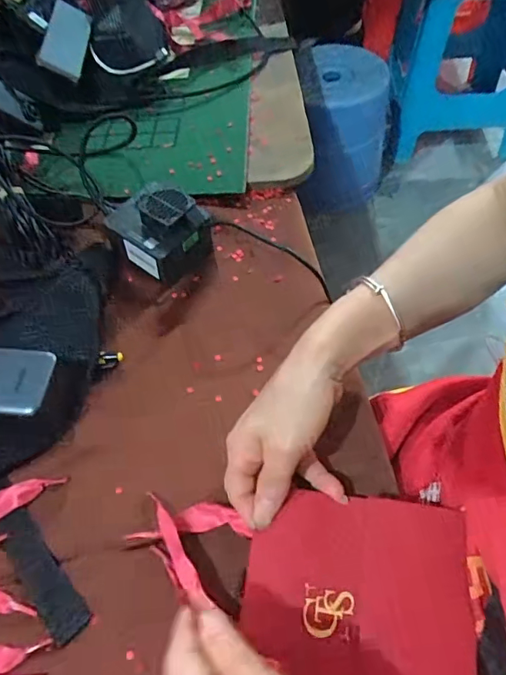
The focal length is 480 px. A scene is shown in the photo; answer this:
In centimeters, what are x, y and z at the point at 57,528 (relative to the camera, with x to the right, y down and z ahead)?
(-14.1, 13.8, 34.6)

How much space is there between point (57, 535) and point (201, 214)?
294mm

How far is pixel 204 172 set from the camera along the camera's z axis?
531 millimetres

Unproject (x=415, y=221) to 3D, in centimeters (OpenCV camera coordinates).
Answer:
(44.3, -31.5, 130.9)

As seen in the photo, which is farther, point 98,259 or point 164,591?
point 98,259

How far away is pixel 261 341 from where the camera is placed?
16.85 inches

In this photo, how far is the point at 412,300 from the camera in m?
0.329

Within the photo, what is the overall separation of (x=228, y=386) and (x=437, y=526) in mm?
184

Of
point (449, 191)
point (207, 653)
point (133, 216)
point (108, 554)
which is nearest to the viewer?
point (207, 653)

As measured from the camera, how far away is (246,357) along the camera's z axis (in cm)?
41.7

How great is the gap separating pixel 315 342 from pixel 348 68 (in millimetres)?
1003

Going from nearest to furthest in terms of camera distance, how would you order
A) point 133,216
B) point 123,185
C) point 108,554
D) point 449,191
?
point 108,554 → point 133,216 → point 123,185 → point 449,191

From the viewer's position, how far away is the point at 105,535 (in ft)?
1.114

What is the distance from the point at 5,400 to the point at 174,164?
319 mm

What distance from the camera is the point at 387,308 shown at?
32.3cm

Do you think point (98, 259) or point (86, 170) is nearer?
point (98, 259)

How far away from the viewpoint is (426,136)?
4.369ft

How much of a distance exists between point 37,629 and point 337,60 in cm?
116.2

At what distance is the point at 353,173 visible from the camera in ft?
3.795

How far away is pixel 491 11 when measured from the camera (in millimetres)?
1352

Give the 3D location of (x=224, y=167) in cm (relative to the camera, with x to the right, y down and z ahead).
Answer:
(-3.2, -18.8, 53.3)

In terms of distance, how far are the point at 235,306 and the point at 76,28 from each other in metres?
0.466

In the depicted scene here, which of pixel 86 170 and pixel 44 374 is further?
pixel 86 170
